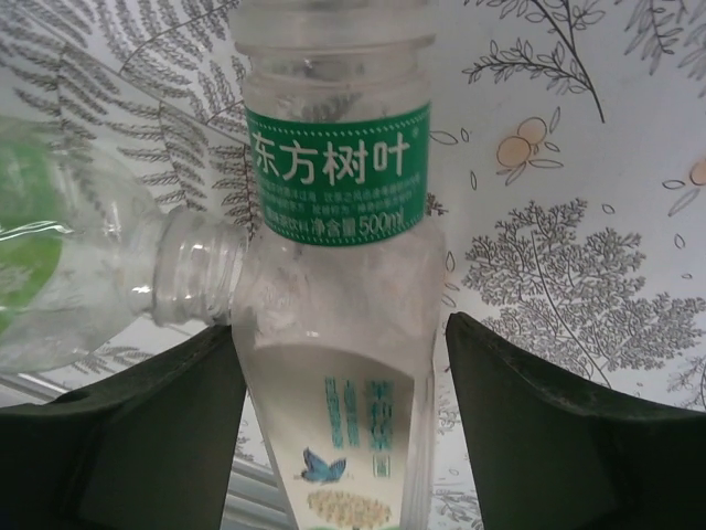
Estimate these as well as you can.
Please report the distance between the fingertips and the white-labelled bottle at pixel (331, 364). Give it in centimetres. No need to be exact. Looks like 5 centimetres.
